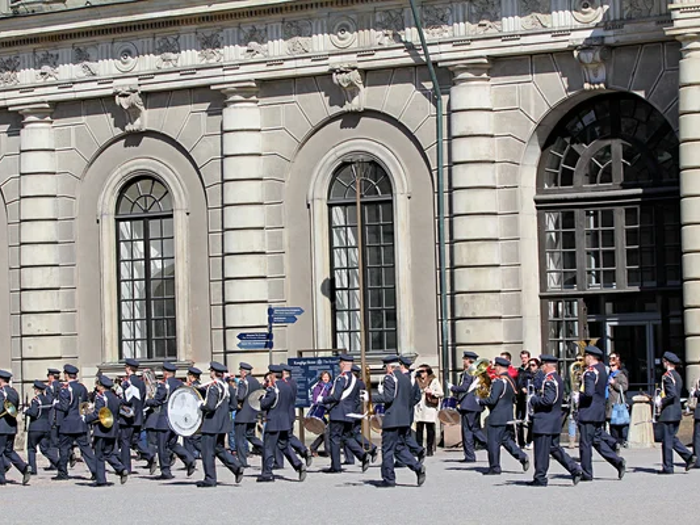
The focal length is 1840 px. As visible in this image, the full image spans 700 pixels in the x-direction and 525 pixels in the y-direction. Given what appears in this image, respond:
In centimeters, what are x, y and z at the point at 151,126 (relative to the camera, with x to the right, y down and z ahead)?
(-399, -274, 3696)

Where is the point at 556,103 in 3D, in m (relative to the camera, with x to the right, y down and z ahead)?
(3.70, -2.87, 32.97)

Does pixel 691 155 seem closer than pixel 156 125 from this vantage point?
Yes

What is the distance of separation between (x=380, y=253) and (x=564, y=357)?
159 inches

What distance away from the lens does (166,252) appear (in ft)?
122

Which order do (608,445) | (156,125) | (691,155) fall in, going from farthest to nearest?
(156,125) > (691,155) > (608,445)

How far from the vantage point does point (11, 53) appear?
125 ft

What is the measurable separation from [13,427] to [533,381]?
8.08m

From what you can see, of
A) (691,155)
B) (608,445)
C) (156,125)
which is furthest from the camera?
(156,125)

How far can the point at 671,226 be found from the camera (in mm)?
32662

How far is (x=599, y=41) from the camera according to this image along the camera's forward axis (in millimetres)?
32223

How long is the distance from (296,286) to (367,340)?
180 cm

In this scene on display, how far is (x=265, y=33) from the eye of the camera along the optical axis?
35.5m

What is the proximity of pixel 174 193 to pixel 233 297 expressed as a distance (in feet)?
8.72

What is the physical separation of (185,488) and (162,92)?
1294 centimetres

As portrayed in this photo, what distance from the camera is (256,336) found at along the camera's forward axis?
3287cm

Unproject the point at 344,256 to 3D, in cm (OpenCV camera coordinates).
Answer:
(-10, -11, 3537)

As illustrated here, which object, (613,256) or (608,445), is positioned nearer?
(608,445)

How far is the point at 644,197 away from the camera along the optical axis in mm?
32849

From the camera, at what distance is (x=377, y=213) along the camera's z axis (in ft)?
115

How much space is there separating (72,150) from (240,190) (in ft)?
13.7

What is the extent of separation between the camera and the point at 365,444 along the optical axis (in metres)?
29.4
